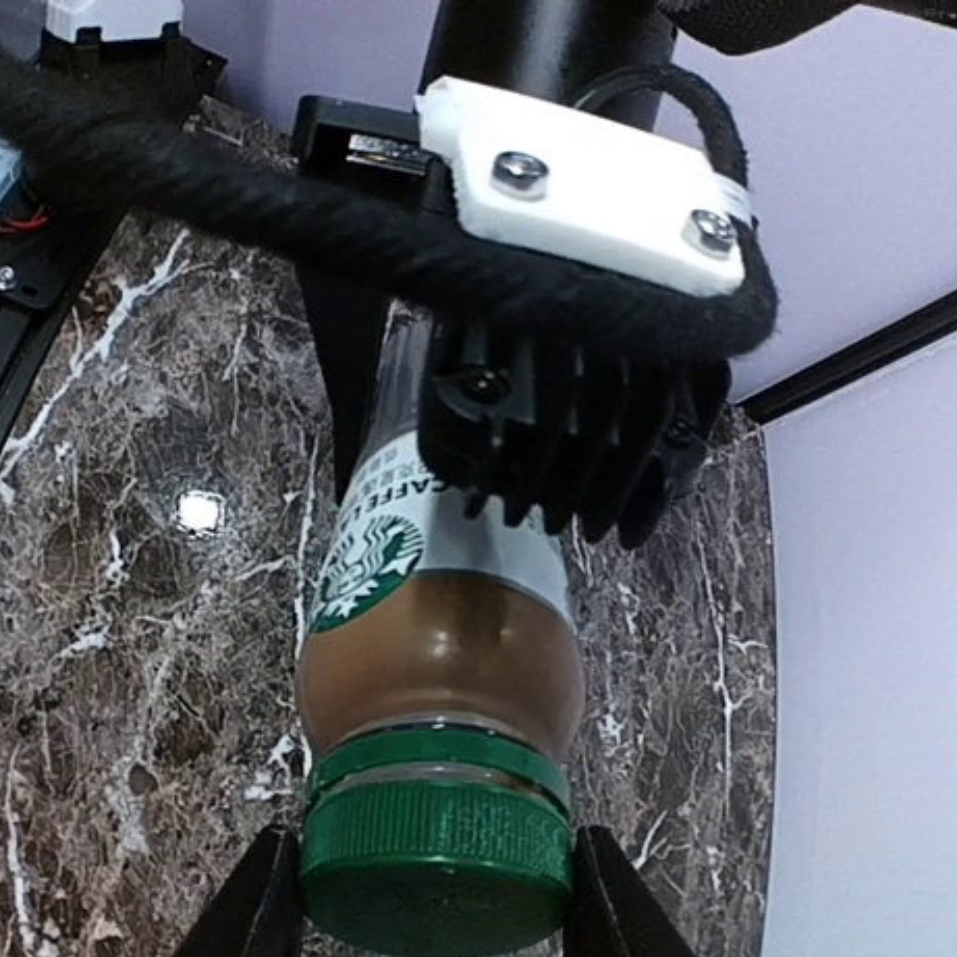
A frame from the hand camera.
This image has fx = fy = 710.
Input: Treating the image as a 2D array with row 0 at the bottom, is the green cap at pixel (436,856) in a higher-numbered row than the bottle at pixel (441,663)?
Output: No
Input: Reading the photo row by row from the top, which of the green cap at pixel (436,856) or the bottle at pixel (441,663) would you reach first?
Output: The bottle
